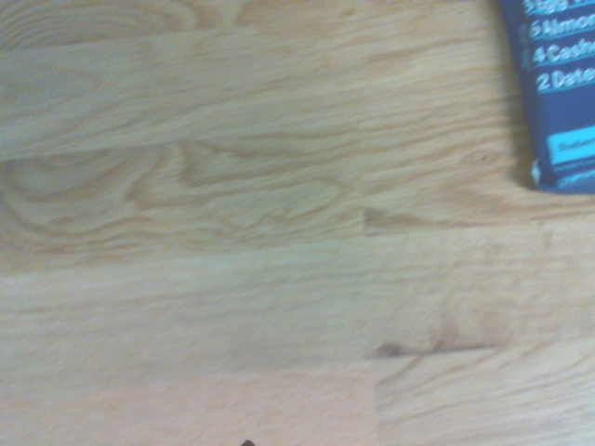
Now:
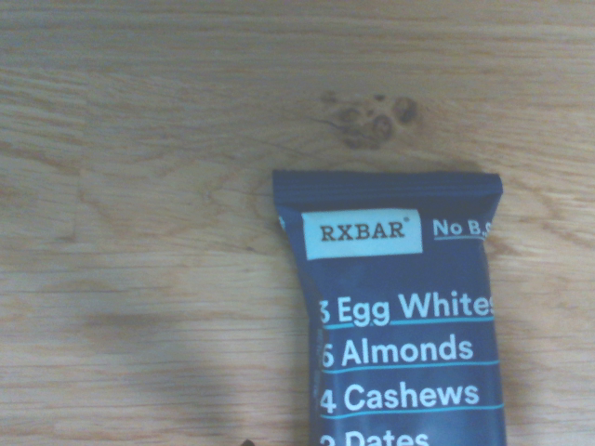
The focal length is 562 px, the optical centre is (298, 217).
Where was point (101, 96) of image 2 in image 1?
out of view
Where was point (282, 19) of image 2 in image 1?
out of view
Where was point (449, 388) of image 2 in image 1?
out of view
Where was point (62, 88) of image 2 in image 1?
out of view
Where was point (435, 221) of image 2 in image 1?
out of view
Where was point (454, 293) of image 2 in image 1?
out of view
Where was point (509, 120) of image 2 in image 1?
out of view
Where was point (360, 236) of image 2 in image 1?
out of view
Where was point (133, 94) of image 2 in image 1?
out of view
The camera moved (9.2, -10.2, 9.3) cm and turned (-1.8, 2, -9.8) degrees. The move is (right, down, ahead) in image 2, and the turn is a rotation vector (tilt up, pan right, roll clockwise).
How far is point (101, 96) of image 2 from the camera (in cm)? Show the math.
Match in image 1: out of view, so can't triangulate
Depth by eye ~ 17.2 cm
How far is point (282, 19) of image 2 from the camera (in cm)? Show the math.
Match in image 1: out of view, so can't triangulate
Depth by eye ~ 17.7 cm
